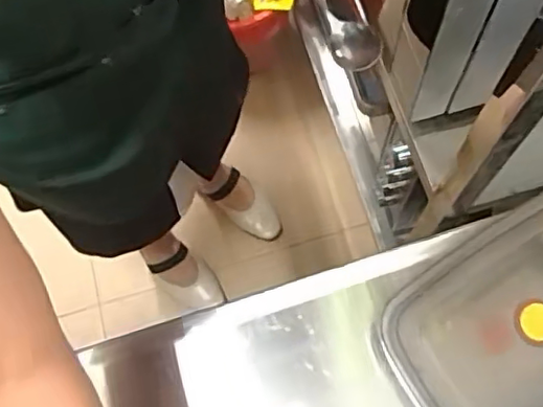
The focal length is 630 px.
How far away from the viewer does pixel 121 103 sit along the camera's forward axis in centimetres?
65.0

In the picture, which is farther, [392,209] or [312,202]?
[312,202]

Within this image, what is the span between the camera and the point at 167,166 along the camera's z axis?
819 mm

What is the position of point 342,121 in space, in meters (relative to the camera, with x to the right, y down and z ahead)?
(0.141, -0.162, 1.235)

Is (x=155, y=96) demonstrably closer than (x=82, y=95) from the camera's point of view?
No

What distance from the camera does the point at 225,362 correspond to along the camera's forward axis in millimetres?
733

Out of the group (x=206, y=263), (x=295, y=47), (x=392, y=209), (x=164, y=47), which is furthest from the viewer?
(x=295, y=47)

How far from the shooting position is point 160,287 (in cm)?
132.1

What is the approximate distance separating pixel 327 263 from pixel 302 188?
0.565 feet

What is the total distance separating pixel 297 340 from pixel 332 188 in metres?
0.669

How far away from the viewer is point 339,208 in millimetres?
1346

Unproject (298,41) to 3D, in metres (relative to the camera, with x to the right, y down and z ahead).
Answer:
(0.064, -0.379, 1.450)

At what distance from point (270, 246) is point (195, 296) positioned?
0.189m

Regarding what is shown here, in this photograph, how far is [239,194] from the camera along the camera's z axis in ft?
4.355

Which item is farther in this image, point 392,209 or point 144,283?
point 144,283

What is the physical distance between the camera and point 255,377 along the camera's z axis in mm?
723

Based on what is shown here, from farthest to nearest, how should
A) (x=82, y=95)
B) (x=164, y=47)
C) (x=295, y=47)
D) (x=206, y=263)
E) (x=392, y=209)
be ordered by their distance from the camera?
(x=295, y=47) → (x=206, y=263) → (x=392, y=209) → (x=164, y=47) → (x=82, y=95)

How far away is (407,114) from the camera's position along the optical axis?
2.237 ft

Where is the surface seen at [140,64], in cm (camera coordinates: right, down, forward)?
(-13.4, -14.3, 64.8)

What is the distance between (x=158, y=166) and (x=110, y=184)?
7.9 cm

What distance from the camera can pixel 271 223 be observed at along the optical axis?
131.2 centimetres

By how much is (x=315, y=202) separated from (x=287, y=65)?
1.119ft

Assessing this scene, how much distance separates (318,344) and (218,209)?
2.126ft
